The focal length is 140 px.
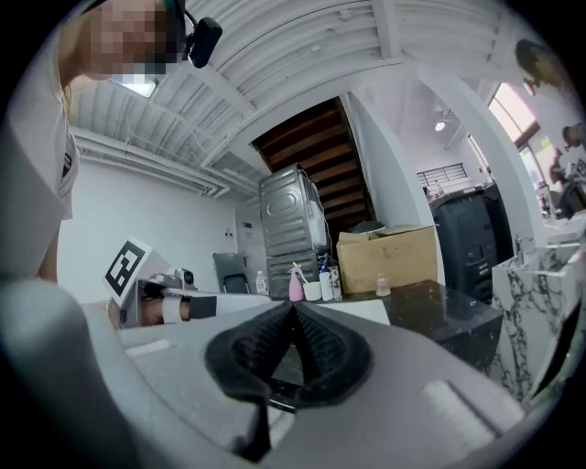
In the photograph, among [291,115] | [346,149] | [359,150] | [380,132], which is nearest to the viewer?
[380,132]

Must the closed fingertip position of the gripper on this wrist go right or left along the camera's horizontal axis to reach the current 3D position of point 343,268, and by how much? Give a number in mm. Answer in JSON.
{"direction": "right", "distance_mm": 289}

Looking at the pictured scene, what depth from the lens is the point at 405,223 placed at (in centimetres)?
102.3

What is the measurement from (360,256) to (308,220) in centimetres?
57.8

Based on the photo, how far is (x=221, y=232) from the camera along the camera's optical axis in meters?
2.497

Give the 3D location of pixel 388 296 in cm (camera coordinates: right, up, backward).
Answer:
(43.3, -28.3, -52.8)

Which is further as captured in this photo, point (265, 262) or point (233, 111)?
point (265, 262)

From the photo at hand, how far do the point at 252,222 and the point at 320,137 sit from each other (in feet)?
7.836

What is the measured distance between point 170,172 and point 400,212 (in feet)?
9.707

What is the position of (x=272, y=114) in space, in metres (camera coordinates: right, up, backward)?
(-0.237, 1.343, -1.272)

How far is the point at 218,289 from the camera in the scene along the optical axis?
6.957ft

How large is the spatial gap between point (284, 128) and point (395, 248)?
1.909m

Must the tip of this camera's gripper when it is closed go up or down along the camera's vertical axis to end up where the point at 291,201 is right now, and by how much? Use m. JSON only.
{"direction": "up", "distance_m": 0.344}

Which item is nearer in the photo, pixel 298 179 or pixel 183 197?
pixel 298 179

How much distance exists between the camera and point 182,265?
1.741 m

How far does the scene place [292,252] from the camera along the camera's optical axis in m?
1.184

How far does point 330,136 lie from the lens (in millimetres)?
1576

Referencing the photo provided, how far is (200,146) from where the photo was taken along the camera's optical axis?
1583 mm

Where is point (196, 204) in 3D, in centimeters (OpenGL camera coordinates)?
(-173.4, 52.4, -216.0)

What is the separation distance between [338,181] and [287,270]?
5.677 ft

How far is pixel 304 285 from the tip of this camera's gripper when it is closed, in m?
0.707

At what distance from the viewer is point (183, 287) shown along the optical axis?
13.7 cm

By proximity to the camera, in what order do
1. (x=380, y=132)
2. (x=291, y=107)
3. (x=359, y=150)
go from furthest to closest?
(x=359, y=150), (x=291, y=107), (x=380, y=132)

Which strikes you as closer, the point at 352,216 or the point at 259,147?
the point at 259,147

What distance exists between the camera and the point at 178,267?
5.500 ft

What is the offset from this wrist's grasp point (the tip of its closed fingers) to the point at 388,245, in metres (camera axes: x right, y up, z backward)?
(0.488, -0.007, -0.514)

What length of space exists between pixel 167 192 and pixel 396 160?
9.684 ft
